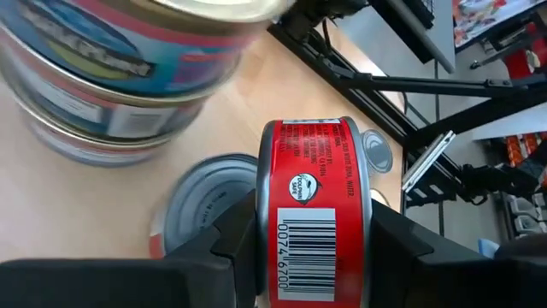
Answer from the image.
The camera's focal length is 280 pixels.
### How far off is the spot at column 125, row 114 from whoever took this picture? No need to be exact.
Roughly 93 millimetres.

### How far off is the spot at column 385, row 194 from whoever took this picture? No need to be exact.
Roughly 547 millimetres.

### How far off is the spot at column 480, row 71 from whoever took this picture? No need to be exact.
Roughly 3813 millimetres.

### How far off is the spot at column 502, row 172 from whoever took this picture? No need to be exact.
Roughly 669 millimetres.

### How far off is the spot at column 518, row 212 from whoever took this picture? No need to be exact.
Roughly 2846 millimetres.

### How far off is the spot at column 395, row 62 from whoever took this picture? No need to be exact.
Roughly 2594 millimetres.

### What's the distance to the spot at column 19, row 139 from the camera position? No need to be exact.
Depth: 131 millimetres.

